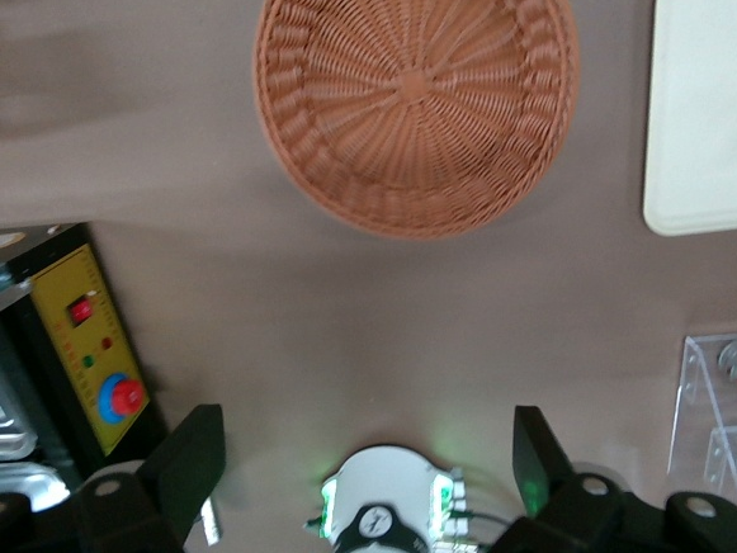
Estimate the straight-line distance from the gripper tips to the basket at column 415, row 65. 390 mm
